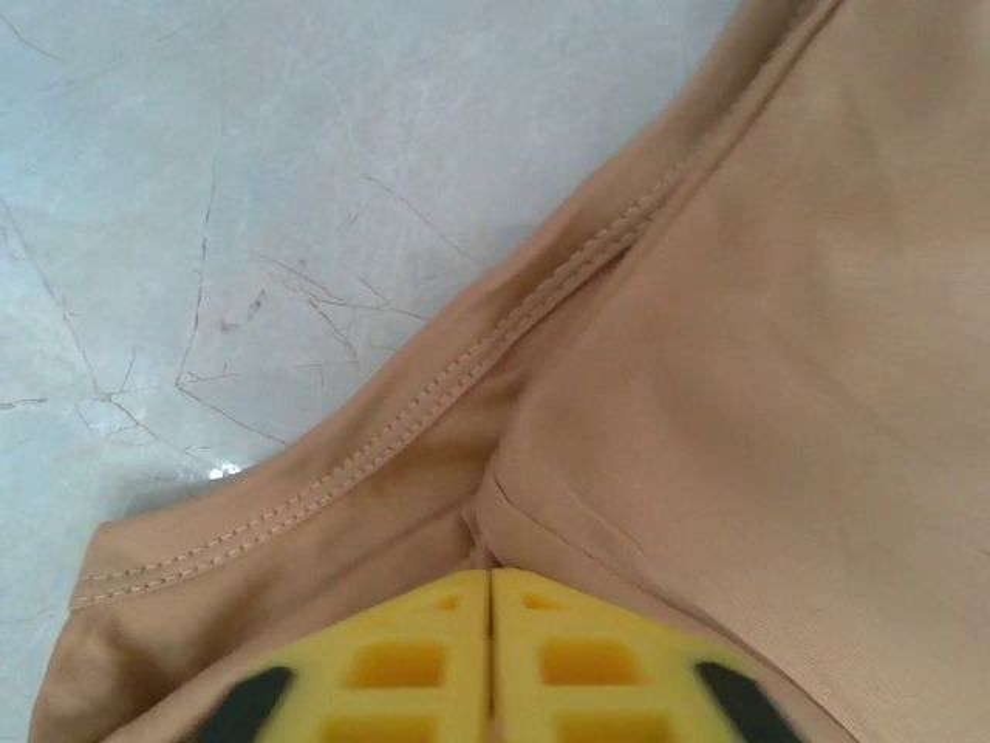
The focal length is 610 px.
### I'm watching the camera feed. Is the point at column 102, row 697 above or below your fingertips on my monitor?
Below

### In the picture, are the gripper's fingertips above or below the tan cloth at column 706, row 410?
Below

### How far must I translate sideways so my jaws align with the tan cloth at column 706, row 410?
3.9 cm to the right

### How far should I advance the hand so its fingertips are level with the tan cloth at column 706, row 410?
Approximately 2.7 cm

